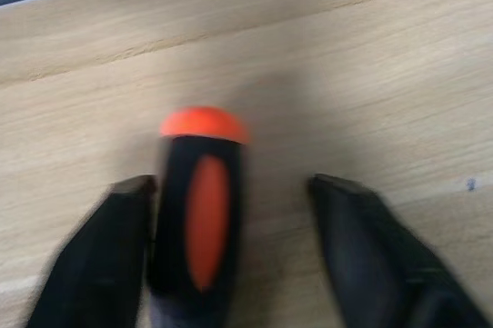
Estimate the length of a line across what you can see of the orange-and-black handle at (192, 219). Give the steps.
True size ≈ 2.3 cm
Opposite edges: (157, 217), (241, 224)
Size in pixels = √((241 - 157)² + (224 - 217)²) = 84 px
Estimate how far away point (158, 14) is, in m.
0.138
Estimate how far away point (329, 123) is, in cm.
12.1
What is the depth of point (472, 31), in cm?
12.5
